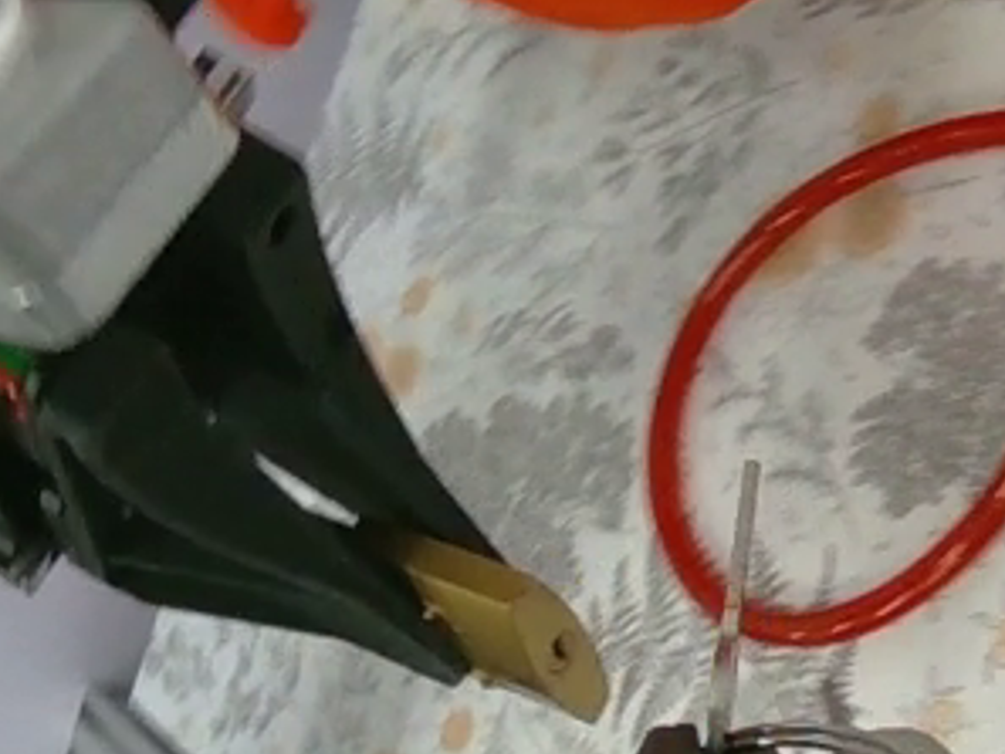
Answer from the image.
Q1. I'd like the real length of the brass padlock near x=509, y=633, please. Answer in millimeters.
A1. about 48 millimeters

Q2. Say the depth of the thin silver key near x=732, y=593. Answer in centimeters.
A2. about 52 centimeters

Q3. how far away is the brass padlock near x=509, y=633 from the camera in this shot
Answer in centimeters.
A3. about 31 centimeters

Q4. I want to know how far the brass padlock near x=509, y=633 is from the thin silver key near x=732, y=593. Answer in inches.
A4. about 8 inches

